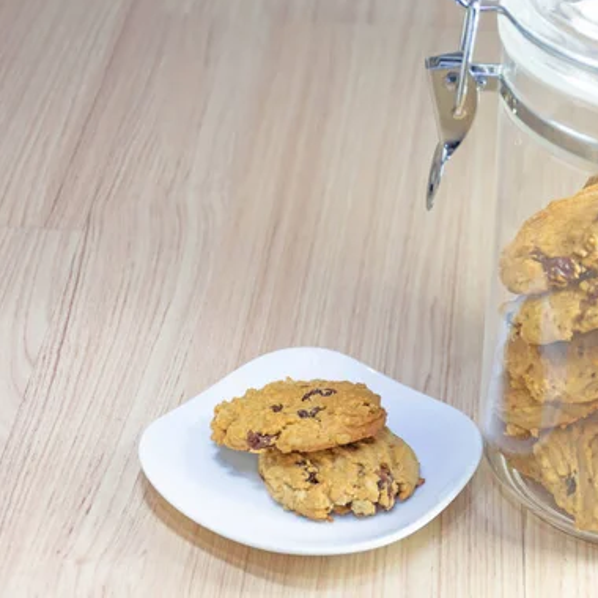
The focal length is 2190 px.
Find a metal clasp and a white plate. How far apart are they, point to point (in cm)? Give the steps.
Metal clasp: at (458, 81), depth ≈ 78.8 cm
White plate: at (243, 490), depth ≈ 80.6 cm
Offset across the image ≈ 16.9 cm
Depth offset = 80.6 - 78.8 = 1.8 cm
Distance = √(offset across the image² + depth offset²) = √(16.9² + 1.8²) = 17.0 cm
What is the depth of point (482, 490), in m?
0.829
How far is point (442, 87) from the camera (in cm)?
79.4
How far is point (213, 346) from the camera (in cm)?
89.9
